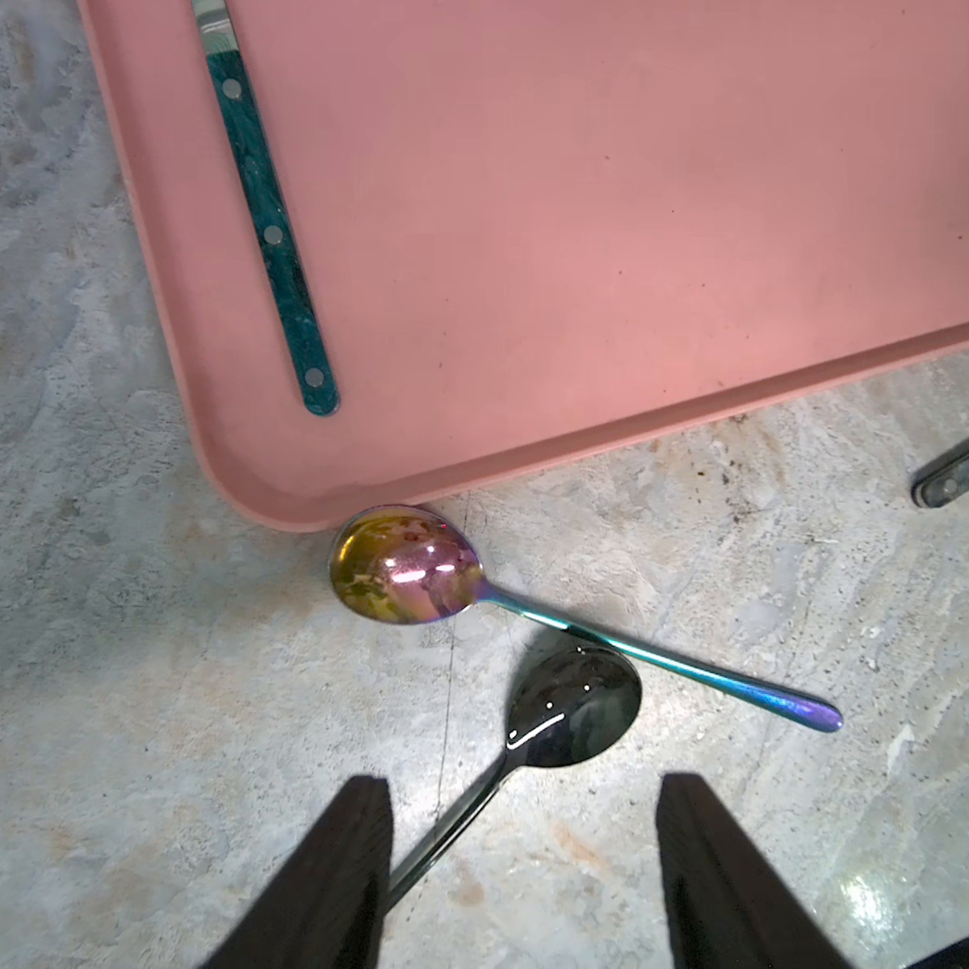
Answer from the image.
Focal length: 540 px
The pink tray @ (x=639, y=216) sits 20 cm from the gripper's fingertips.
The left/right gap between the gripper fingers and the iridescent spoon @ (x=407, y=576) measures 4 cm to the left.
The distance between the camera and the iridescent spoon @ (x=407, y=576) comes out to 18 cm.
